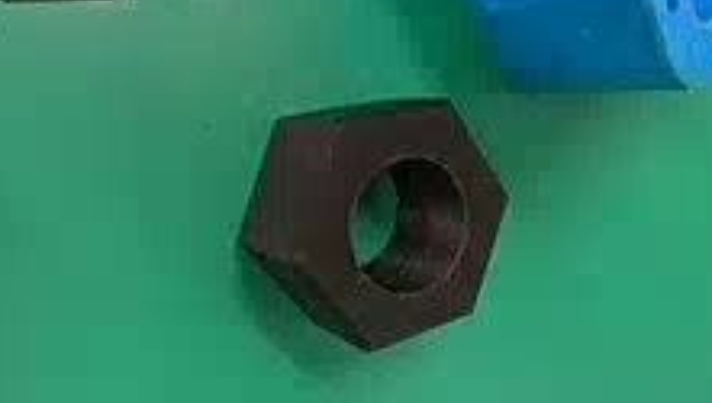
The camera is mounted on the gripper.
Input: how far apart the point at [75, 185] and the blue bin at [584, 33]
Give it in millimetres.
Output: About 192 millimetres
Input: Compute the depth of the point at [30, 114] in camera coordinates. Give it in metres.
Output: About 0.244 metres
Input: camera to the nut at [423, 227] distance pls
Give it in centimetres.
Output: About 29.5 centimetres
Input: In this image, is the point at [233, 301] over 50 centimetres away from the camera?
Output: No
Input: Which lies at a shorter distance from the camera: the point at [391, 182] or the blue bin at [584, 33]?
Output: The blue bin at [584, 33]
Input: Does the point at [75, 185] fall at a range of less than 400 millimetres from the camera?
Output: Yes
